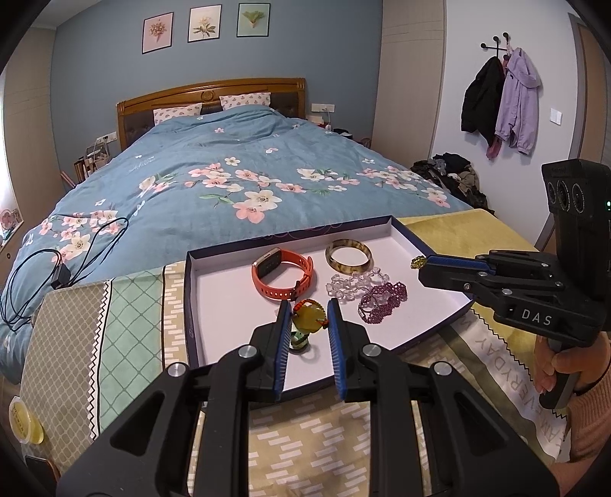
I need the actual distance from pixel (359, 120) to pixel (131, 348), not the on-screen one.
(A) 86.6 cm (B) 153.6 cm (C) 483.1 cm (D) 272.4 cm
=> (D)
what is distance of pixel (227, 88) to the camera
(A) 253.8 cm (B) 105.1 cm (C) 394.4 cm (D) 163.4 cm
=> (D)
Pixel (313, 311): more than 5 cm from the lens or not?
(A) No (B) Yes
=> (B)
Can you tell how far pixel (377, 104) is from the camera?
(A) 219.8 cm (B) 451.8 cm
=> (A)
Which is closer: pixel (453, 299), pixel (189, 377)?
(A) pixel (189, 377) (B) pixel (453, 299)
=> (A)
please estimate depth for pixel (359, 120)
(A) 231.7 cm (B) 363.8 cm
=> (A)
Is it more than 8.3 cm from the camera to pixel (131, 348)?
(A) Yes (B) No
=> (A)
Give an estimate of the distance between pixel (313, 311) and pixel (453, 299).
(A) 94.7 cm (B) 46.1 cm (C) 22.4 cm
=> (C)
